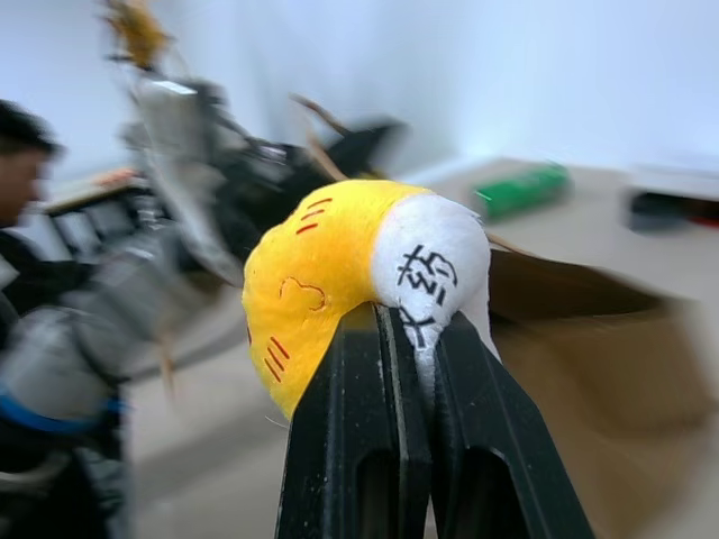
Operator: How far away does the spot at pixel (x=124, y=298) sit from the point where this was shot (cm)? Format: JSON
Robot: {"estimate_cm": 26.0}
Operator: Can the camera see the toy right now? Format: JSON
Robot: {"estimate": true}
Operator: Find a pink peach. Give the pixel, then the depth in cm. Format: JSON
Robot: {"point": null, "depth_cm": null}
